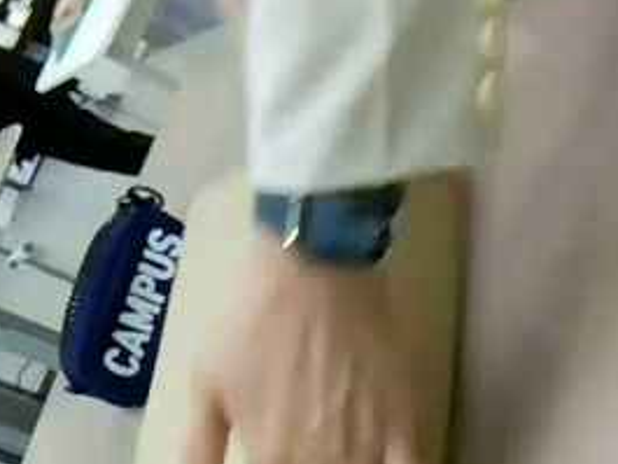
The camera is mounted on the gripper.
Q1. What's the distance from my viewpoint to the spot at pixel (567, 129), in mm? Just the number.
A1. 505

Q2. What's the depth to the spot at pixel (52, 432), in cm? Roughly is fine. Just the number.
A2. 102

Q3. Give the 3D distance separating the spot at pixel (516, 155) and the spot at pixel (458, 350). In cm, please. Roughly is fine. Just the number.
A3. 13

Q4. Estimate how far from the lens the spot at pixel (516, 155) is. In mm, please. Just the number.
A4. 536

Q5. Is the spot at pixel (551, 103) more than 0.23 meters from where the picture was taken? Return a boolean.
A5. true

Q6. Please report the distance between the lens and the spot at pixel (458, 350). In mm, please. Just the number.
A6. 507

